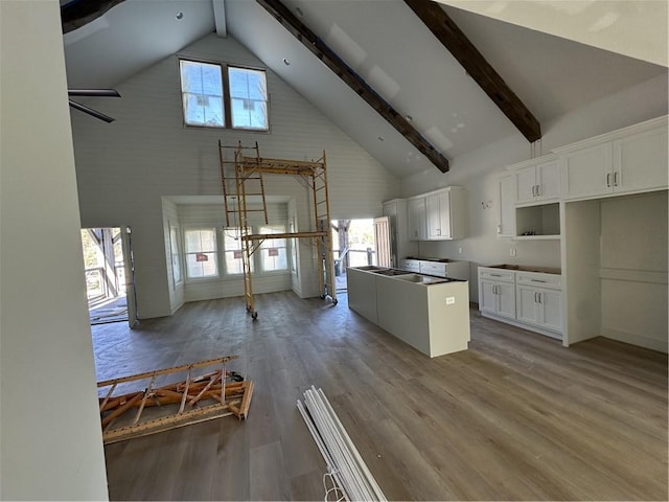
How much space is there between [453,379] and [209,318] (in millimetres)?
4710

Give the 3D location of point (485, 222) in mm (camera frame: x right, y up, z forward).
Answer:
(2937, 559, 5422)

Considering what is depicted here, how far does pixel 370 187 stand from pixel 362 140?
1.24 metres

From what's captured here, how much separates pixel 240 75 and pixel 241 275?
16.4ft

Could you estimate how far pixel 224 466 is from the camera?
1.96 meters

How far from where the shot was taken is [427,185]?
274 inches

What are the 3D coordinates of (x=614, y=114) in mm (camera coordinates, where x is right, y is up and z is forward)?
(3436, 1676, 3426)

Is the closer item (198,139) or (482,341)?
(482,341)

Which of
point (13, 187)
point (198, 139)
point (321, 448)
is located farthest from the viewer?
point (198, 139)

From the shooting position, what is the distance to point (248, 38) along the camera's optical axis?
612 centimetres

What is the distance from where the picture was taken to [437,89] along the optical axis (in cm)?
462

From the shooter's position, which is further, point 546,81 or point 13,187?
point 546,81

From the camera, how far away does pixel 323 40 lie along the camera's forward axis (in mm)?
5023

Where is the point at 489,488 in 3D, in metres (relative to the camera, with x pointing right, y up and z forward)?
(0.95, -1.45, 1.70)

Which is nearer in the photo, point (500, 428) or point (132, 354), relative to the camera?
point (500, 428)

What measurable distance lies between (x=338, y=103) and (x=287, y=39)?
60.9 inches

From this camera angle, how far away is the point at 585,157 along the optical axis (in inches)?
128

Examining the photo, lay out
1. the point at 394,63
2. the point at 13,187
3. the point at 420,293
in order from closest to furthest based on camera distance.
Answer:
the point at 13,187 → the point at 420,293 → the point at 394,63

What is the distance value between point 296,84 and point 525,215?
18.6 feet

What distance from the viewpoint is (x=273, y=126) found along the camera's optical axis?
266 inches

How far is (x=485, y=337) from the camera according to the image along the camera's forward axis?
13.1 feet

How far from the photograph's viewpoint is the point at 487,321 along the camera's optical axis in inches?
183

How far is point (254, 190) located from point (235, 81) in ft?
8.55
